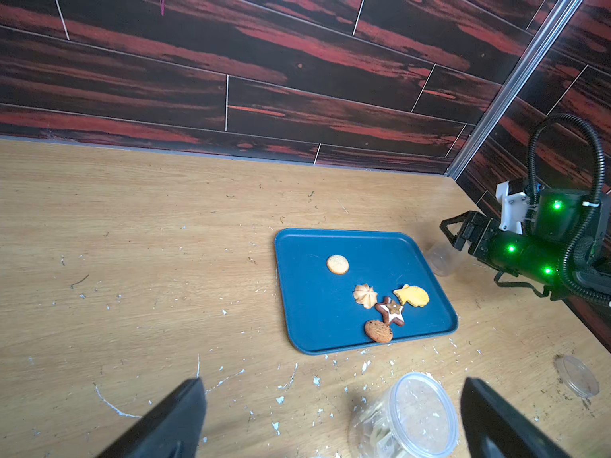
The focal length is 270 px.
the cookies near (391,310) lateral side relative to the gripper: right
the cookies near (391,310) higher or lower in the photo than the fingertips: higher
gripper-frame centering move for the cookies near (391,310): right 10 cm, then down 20 cm
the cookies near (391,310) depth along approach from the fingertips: 27 cm
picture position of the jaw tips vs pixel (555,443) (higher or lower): higher
